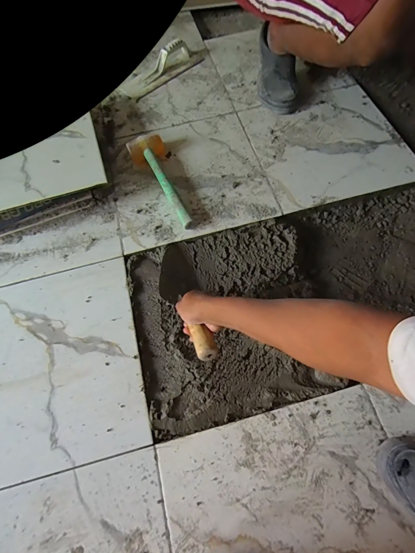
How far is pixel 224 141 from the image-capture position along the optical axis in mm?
797

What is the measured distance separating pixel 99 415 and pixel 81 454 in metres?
0.067

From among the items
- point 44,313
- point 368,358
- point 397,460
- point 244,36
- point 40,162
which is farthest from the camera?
point 244,36

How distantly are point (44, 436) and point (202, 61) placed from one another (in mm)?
1173

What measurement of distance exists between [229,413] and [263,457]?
0.089 metres

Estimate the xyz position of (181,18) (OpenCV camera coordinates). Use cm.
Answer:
(-10.5, -101.9, 109.6)

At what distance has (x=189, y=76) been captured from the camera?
3.070 feet

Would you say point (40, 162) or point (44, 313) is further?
point (40, 162)

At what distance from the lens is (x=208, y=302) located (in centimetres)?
43.5

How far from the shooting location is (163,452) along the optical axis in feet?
1.622

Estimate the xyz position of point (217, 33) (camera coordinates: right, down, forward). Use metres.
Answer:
(0.038, -0.971, 1.108)

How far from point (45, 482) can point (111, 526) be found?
13.8 centimetres

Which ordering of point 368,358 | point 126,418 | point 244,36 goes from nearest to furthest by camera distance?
point 368,358
point 126,418
point 244,36

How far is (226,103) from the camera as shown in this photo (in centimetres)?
86.8

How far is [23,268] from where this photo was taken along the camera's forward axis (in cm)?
66.2

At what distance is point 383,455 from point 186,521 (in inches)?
13.26

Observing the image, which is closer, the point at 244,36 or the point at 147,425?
the point at 147,425

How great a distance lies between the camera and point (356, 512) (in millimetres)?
447

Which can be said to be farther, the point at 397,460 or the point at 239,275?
the point at 239,275

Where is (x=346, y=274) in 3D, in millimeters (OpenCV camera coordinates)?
(325, -5, 652)

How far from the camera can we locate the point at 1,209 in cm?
62.9

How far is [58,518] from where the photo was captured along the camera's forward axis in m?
0.465

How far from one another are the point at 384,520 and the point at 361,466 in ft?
0.247
